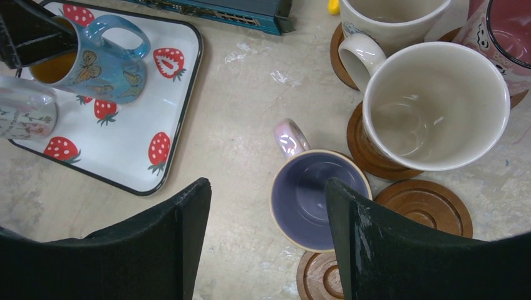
Are my jaws positioned on the left of the purple-lined mug at [316, 203]?
(A) No
(B) Yes
(B) Yes
In the photo, is the coaster at [320, 278] right or left of the cream mug at [435, 103]?
(A) left
(B) right
(A) left
As seen in the frame, should the cream mug at [435, 103] be carried up or down to reach the purple-lined mug at [316, 203]?
(A) down
(B) up
(A) down
